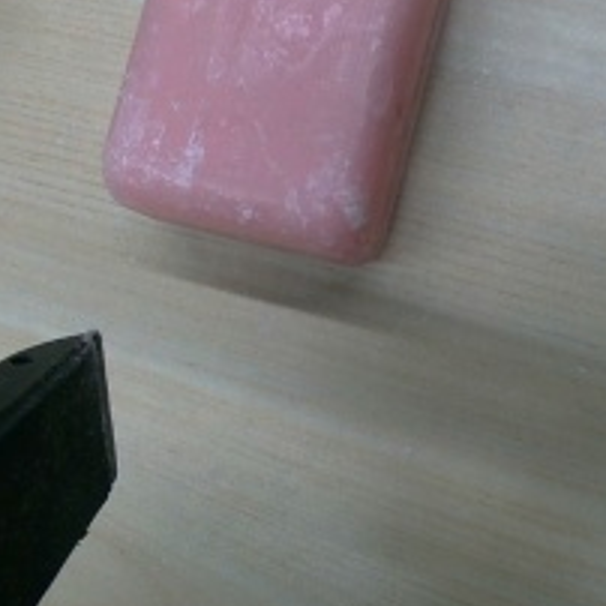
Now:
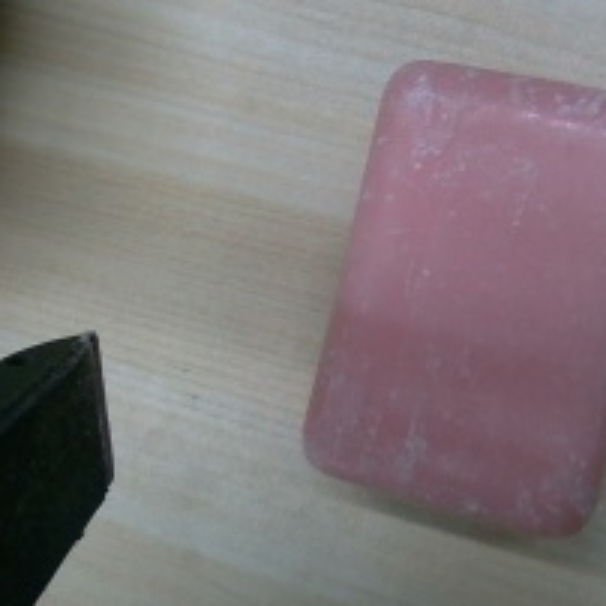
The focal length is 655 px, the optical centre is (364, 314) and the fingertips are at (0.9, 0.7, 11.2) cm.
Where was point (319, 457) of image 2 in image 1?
[111, 175]
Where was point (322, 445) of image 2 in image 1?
[113, 162]
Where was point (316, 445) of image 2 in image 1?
[109, 164]
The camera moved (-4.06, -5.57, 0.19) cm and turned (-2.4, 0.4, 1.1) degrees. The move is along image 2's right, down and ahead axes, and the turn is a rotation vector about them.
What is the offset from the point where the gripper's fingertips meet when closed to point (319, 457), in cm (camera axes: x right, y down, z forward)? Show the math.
Match in image 1: (111, 175)
Lens distortion: small
Corrected for the turn = (111, 175) rotated by (2.4, -0.4, -1.1) degrees = (100, 151)
Disparity in y = 151 - 457 = -306 px
Pixels from centre = 151 - 314 = -163 px
Depth = (focal length × move down - pixels from centre × move ahead) / disparity = (655 × (-5.57) - (-163) × 0.19) / (-306) = (-3648.35 - (-30.97)) / (-306) = -3617.38 / (-306) = 11.8 cm
Right of the camera = (x - centre x) × depth / focal length = (319 - 364) × 11.8 / 655 = -0.8 cm
Down from the camera = (y - centre y) × depth / focal length = (457 - 314) × 11.8 / 655 = 2.6 cm
From the fingertips = (right, down, depth) - fingertips = (-0.8, 2.6, 11.8) - (0.9, 0.7, 11.2) = (-1.7, 1.9, 0.6) cm
Would closing now pinch that exact spot? no
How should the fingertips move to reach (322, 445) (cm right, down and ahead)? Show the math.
Match in image 1: (113, 162)
Lens distortion: small
Corrected for the turn = (113, 162) rotated by (2.4, -0.4, -1.1) degrees = (102, 137)
Disparity in y = 137 - 445 = -308 px
Pixels from centre = 137 - 314 = -177 px
Depth = (focal length × move down - pixels from centre × move ahead) / disparity = (655 × (-5.57) - (-177) × 0.19) / (-308) = (-3648.35 - (-33.63)) / (-308) = -3614.72 / (-308) = 11.7 cm
Right of the camera = (x - centre x) × depth / focal length = (322 - 364) × 11.7 / 655 = -0.8 cm
Down from the camera = (y - centre y) × depth / focal length = (445 - 314) × 11.7 / 655 = 2.3 cm
From the fingertips = (right, down, depth) - fingertips = (-0.8, 2.3, 11.7) - (0.9, 0.7, 11.2) = (-1.7, 1.6, 0.5) cm
Would closing now pinch that exact spot? no
